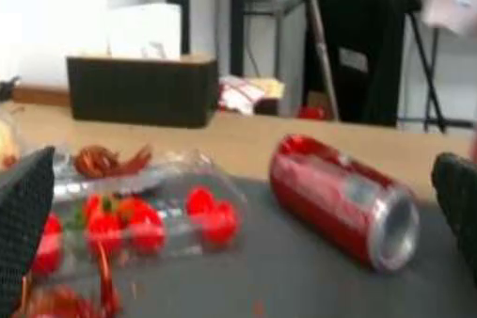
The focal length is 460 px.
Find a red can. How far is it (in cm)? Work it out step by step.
Pixel: (343, 198)
Edge pixels: (271, 158), (417, 245)
Apparent size = sqrt((417 - 271)^2 + (245 - 158)^2) = 170 px
Real size: about 14.7 cm
Depth = focal length * real size / apparent size = 460 * 14.7 / 170 = 39.8 cm
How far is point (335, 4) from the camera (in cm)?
252.9
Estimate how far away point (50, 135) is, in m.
0.687
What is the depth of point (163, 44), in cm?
73.3
